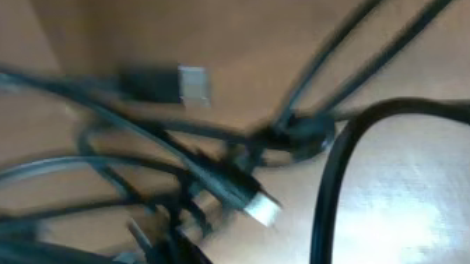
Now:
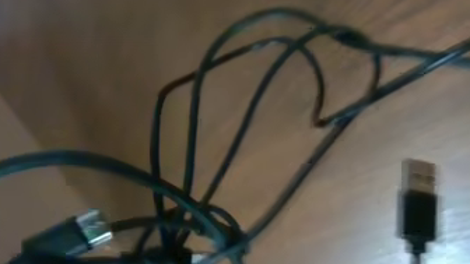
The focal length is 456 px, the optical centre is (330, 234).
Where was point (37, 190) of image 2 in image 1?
[8, 27]
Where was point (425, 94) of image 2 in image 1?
[459, 43]
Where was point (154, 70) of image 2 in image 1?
out of view
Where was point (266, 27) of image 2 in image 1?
out of view
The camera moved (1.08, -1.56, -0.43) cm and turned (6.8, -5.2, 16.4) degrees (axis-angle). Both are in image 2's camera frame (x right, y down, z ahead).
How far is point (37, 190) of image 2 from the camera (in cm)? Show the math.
Match in image 1: (8, 27)
Lens distortion: small
With the camera's turn undone = (8, 27) rotated by (-6.8, 5.2, -16.4) degrees = (42, 182)
Disparity in y = 182 - 190 = -8 px, too small to triangulate
Depth by eye: about 79.7 cm
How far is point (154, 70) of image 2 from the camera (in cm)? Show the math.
Match in image 1: out of view, so can't triangulate
Depth by eye: about 43.8 cm
